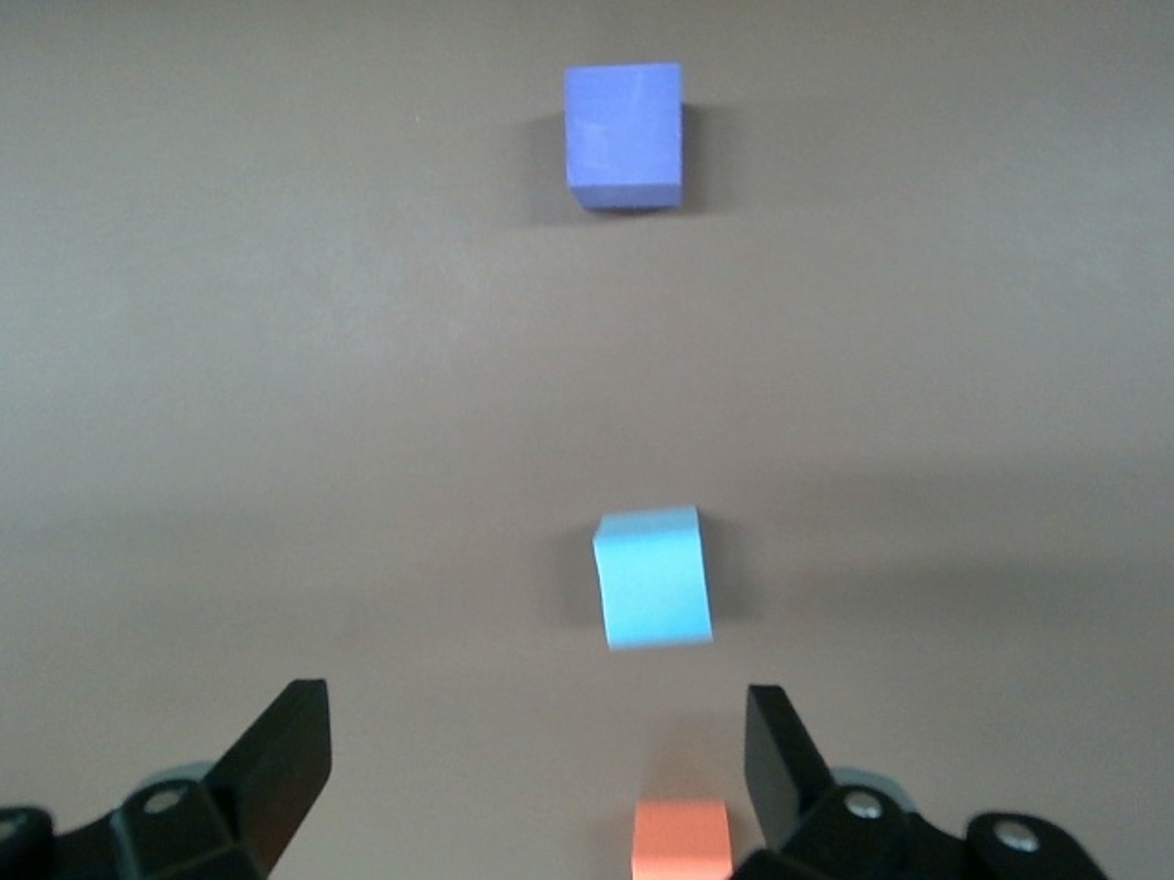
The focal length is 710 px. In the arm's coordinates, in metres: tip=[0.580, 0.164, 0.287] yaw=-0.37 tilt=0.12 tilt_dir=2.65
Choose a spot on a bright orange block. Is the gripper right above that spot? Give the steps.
Bright orange block: pixel (683, 835)
Going straight down, the gripper lands at: (624, 490)
Gap right in the image: about 0.038 m
Gap up in the image: about -0.220 m
Image right, in the arm's axes = (cos(yaw), sin(yaw)) = (cos(-0.37), sin(-0.37)) = (0.932, -0.362)
Image up, in the arm's axes = (-sin(yaw), cos(yaw)) = (0.362, 0.932)
Move = gap right * image right + gap up * image up = 0.038 * (0.932, -0.362) + (-0.220) * (0.362, 0.932) = (-0.044, -0.219) m
New position = tip + move = (0.580, 0.164) + (-0.044, -0.219) = (0.536, -0.055) m
Length of the move = sqrt((-0.044)^2 + (-0.219)^2) = 0.223 m
Lined up (within 0.02 m)? 0.223 >= 0.02, so no
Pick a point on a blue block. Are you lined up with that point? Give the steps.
Blue block: pixel (626, 165)
Going straight down, the gripper lands at: (624, 490)
Gap right in the image: about 0.006 m
Gap up in the image: about 0.181 m
Image right, in the arm's axes = (cos(yaw), sin(yaw)) = (cos(-0.37), sin(-0.37)) = (0.932, -0.362)
Image up, in the arm's axes = (-sin(yaw), cos(yaw)) = (0.362, 0.932)
Move = gap right * image right + gap up * image up = 0.006 * (0.932, -0.362) + 0.181 * (0.362, 0.932) = (0.071, 0.167) m
New position = tip + move = (0.580, 0.164) + (0.071, 0.167) = (0.651, 0.331) m
Length of the move = sqrt(0.071^2 + 0.167^2) = 0.181 m
Lined up (within 0.02 m)? 0.181 >= 0.02, so no
